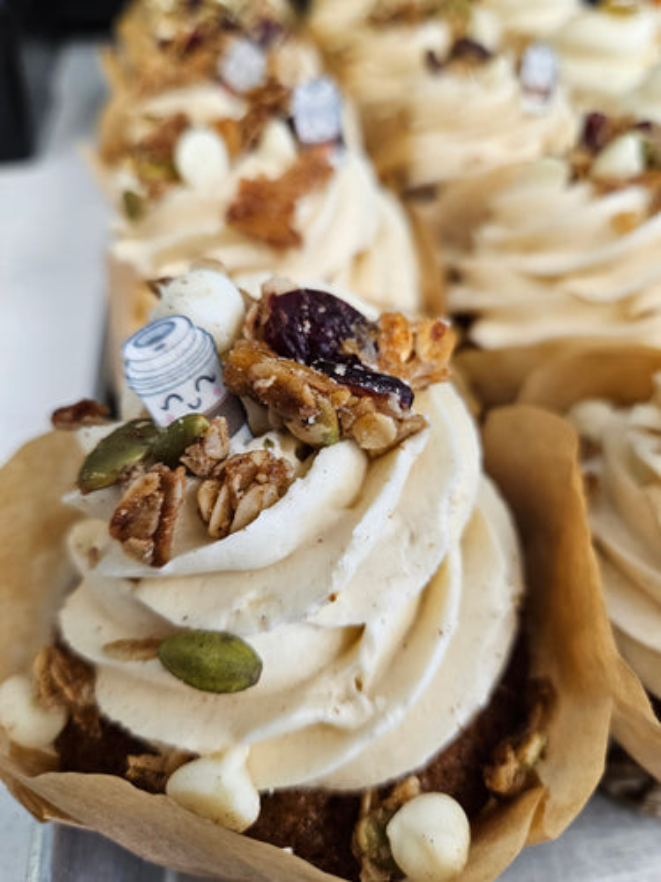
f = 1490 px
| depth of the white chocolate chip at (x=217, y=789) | 18 cm |
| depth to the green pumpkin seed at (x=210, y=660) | 18 cm |
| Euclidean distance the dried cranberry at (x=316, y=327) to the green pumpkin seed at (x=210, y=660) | 4 cm |
